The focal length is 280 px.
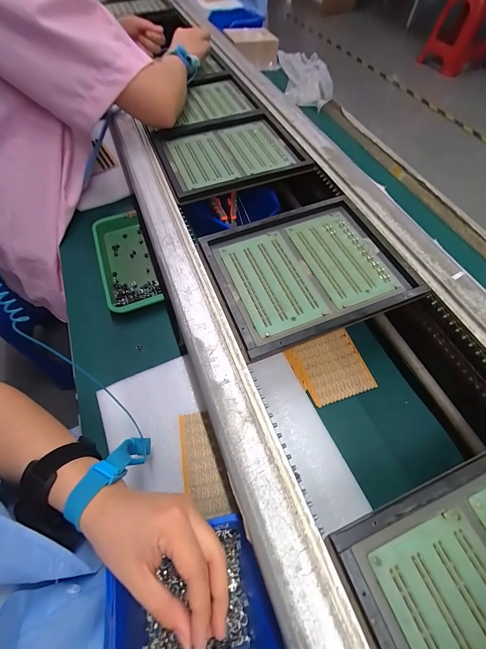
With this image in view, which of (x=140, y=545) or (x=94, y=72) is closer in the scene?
(x=140, y=545)

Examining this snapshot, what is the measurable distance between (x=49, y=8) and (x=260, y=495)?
0.608 m

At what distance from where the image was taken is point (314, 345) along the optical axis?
40.5cm

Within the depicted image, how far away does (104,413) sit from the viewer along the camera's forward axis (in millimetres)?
363

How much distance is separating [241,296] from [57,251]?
0.400 m

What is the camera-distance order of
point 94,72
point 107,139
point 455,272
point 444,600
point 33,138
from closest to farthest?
point 444,600
point 455,272
point 94,72
point 33,138
point 107,139

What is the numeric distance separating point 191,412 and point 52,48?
0.499 meters

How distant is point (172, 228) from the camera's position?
36.3cm

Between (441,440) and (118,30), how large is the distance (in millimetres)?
672

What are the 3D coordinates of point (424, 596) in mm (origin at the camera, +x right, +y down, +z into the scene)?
(128, 191, 197)

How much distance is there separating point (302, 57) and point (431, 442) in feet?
2.712

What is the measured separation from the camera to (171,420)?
35.1 cm

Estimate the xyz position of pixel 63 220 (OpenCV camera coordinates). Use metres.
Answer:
(-0.318, -0.185, 0.497)

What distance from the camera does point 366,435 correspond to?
13.54 inches

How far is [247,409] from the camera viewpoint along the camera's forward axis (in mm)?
253

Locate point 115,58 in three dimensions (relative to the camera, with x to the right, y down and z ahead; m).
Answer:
(-0.172, -0.358, 0.378)

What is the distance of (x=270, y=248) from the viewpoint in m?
0.361

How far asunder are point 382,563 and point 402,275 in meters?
0.279

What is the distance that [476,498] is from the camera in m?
0.224

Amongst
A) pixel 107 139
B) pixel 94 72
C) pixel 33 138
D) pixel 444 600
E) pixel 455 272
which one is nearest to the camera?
pixel 444 600

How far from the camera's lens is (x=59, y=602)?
0.215 m

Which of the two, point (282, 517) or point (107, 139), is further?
point (107, 139)

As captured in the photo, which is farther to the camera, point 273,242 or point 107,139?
point 107,139
